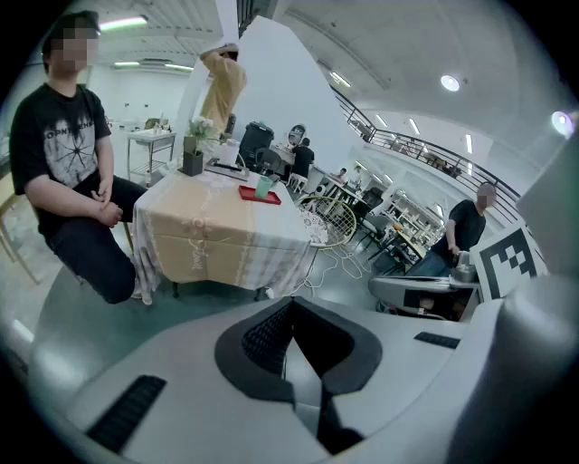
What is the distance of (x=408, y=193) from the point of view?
3661 millimetres

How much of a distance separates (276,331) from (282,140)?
12.549 feet

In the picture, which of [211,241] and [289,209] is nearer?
[211,241]

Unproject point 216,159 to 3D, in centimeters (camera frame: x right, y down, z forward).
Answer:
(-41.6, -39.9, 66.6)

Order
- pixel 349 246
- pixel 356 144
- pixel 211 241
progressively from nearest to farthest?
1. pixel 211 241
2. pixel 349 246
3. pixel 356 144

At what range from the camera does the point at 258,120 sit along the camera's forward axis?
255.6cm

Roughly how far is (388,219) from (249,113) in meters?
3.598

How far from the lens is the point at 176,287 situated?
60.3cm

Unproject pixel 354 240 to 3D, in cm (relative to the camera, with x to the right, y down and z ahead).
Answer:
(127.7, 19.9, 258.0)

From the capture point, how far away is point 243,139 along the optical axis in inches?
90.61

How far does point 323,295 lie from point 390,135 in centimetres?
586.6

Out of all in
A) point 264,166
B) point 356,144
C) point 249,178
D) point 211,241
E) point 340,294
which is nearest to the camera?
point 211,241

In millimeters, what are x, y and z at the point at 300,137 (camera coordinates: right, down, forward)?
(276, -2472, 3195)

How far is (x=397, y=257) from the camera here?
2523 millimetres

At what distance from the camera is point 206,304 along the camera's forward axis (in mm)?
697

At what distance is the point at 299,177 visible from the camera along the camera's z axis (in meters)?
3.129

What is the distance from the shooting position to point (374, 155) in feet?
13.985

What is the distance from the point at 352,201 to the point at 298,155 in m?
1.586

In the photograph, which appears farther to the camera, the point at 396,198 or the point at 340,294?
the point at 396,198

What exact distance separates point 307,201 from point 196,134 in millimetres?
1729

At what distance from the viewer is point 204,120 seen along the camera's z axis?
467 millimetres

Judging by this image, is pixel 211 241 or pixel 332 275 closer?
pixel 211 241

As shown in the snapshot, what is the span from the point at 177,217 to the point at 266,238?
10.85 inches
